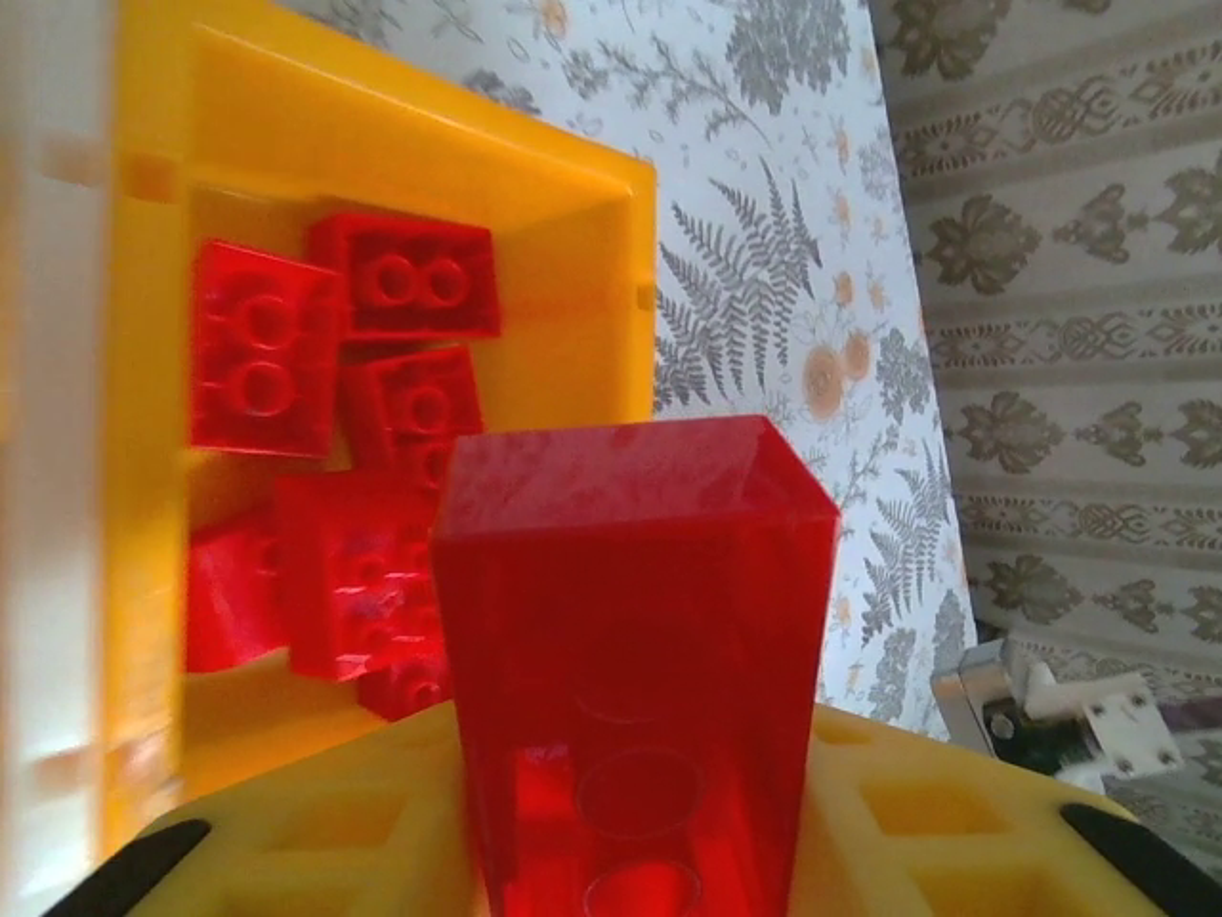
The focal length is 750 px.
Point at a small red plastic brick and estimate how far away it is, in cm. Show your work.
Pixel: (631, 574)
Edge pixels: (449, 666), (818, 666)
Size in the image = 818 − 449 = 369 px
Real size ≈ 3.2 cm
Depth = focal length × real size ÷ size in the image = 750 × 3.2 ÷ 369 = 6.5 cm
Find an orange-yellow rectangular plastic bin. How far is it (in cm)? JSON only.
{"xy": [573, 249], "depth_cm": 19.7}
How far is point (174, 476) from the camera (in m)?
0.115
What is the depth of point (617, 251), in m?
0.188
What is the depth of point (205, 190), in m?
0.176
